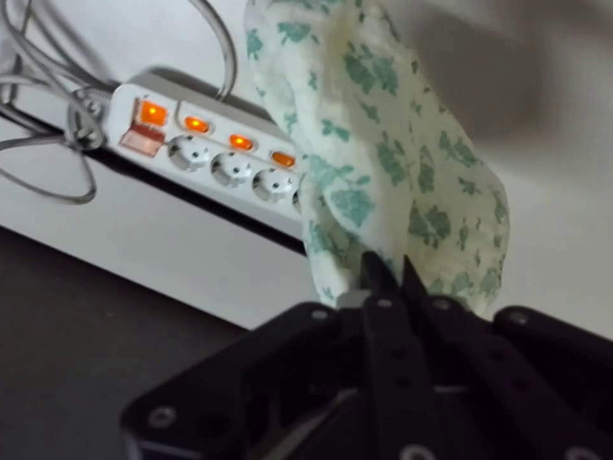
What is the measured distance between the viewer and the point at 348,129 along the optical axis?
0.525 ft

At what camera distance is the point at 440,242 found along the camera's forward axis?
184mm

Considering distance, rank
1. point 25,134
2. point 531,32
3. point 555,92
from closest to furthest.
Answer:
point 531,32 < point 555,92 < point 25,134

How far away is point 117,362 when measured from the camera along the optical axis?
553 mm

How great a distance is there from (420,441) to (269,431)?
44mm

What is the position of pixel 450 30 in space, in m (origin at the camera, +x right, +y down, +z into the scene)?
(0.124, -0.172, 0.406)

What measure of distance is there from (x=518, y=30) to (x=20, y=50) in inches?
17.49

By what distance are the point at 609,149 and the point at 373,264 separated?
1.368 ft

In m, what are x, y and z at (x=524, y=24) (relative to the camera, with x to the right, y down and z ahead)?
(0.184, -0.174, 0.399)

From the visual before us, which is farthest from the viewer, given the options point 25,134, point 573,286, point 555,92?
point 573,286

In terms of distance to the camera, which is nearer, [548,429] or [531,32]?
[548,429]

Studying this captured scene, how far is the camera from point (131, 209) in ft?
1.812

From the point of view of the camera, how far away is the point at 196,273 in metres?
0.600

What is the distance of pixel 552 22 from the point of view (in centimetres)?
39.7

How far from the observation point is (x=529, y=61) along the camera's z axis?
416mm

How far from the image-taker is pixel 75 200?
1.801ft

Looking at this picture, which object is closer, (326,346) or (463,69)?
(326,346)

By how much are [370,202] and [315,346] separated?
0.061 m

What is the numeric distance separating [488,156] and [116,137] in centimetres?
36.1

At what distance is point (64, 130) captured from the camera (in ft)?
1.636

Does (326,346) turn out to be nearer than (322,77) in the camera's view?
Yes

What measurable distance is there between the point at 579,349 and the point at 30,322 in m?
0.579

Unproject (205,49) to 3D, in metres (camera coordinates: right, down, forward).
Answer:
(-0.093, -0.166, 0.431)
